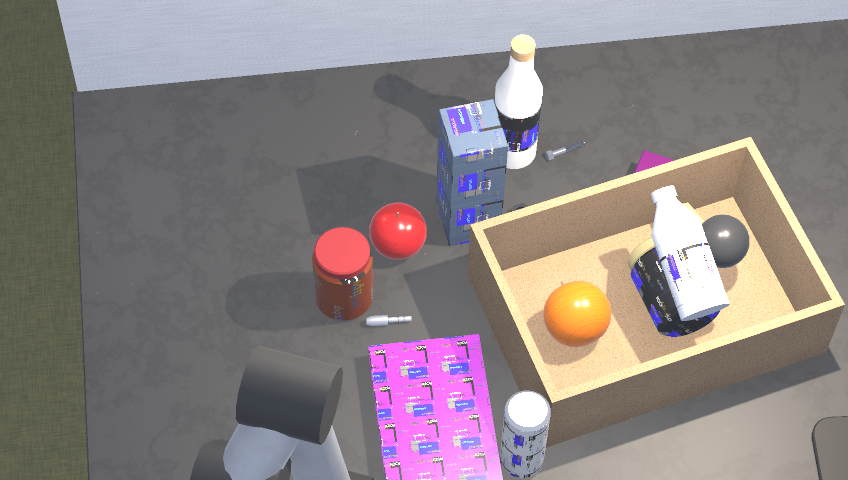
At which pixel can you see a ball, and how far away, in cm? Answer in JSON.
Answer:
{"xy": [726, 239], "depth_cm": 241.4}

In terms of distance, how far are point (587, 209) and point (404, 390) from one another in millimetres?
324

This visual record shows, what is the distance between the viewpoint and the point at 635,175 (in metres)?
2.445

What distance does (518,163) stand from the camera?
2582 millimetres

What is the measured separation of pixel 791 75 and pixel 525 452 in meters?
0.720

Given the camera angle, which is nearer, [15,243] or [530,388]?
[530,388]

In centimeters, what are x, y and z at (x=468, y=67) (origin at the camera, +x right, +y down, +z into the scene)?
(6.1, -23.5, 267.9)

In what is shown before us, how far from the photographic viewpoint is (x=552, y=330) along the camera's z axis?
2407mm

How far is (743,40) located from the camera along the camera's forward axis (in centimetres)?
270.9

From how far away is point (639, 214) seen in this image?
251.6 centimetres

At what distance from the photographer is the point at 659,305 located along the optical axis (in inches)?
94.69

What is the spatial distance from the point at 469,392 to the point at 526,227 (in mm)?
218

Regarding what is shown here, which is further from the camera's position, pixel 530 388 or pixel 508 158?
pixel 508 158

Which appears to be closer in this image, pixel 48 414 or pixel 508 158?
pixel 508 158

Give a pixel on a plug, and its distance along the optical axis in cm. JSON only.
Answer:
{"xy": [385, 320], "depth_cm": 245.6}

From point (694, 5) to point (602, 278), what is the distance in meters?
0.556

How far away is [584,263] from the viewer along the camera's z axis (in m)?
2.514

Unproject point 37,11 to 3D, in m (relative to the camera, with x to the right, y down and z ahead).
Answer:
(-0.769, -0.455, 3.909)

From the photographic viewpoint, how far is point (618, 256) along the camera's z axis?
2.520 metres
